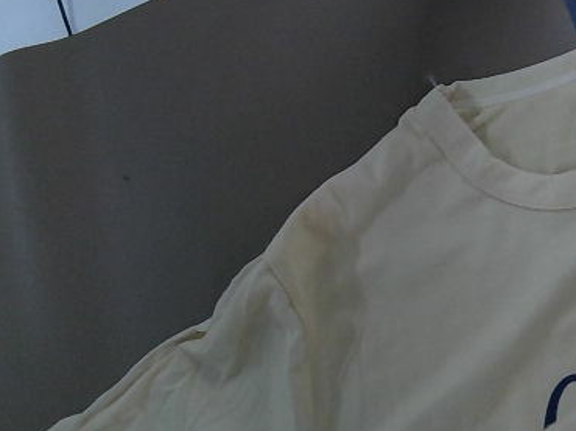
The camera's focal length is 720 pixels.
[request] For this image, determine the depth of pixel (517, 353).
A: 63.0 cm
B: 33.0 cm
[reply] B
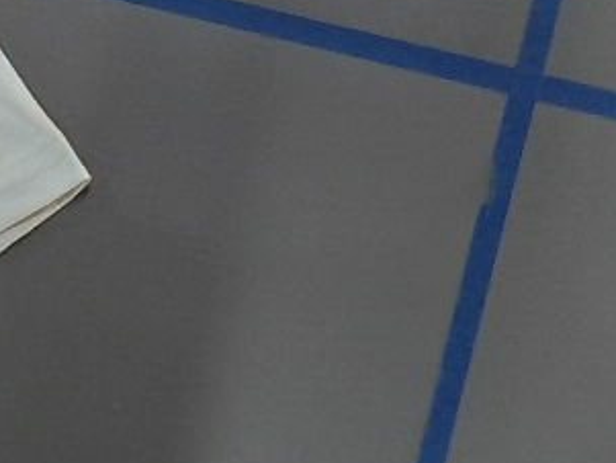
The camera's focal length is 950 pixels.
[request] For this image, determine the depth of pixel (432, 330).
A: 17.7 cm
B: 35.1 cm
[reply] B
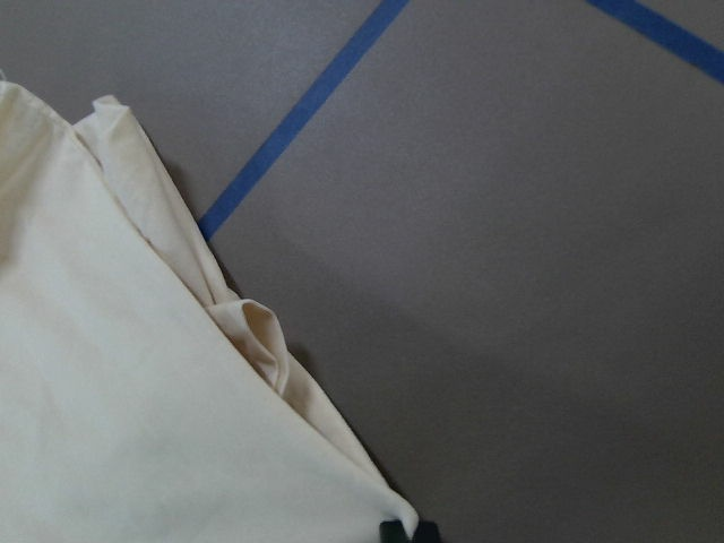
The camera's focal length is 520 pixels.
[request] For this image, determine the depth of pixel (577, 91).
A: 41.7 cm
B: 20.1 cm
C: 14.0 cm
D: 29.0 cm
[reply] B
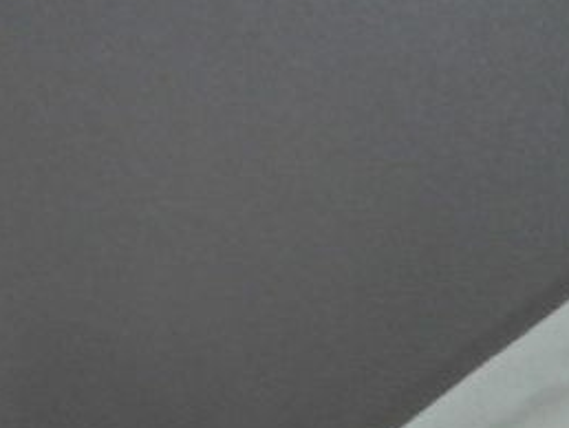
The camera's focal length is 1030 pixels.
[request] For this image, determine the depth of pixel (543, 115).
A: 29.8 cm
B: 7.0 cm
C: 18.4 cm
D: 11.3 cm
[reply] C
